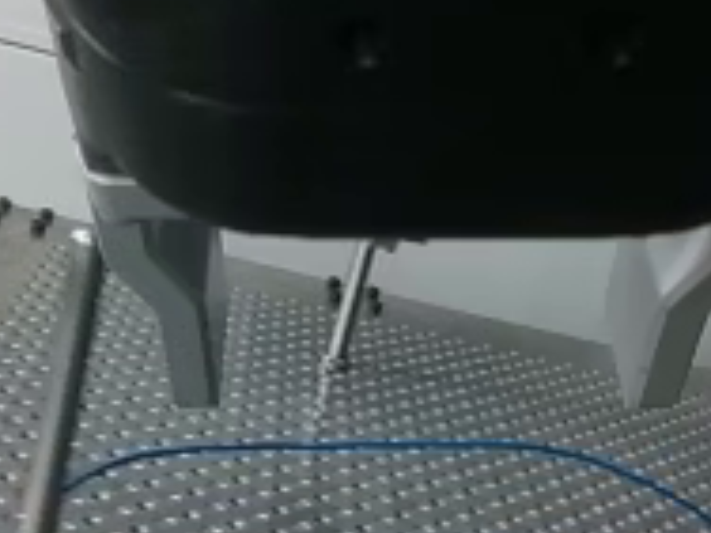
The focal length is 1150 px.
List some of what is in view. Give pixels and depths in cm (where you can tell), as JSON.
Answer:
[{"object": "slim metal post", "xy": [47, 440], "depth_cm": 35.9}, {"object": "blue cable", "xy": [501, 444]}]

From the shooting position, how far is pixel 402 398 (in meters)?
0.678

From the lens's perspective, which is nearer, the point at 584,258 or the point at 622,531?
the point at 622,531

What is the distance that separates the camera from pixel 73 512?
47.8 centimetres

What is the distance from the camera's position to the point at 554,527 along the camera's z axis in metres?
0.575

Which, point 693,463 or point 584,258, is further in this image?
point 584,258

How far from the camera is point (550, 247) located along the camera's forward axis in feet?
4.312

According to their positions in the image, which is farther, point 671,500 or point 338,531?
point 671,500

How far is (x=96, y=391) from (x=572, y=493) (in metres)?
0.260

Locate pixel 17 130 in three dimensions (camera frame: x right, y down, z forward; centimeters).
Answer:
(-37.2, -14.9, 126.7)

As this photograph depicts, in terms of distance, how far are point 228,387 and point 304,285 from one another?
20.6cm

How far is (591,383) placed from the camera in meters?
0.787

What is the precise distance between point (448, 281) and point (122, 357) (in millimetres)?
727

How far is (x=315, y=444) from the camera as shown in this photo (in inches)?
23.17

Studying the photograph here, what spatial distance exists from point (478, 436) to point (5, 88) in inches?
31.62

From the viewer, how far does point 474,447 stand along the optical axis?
0.637 metres

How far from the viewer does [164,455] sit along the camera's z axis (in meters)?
0.542

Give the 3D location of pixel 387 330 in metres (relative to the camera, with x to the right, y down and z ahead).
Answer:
(0.022, 0.044, 0.782)
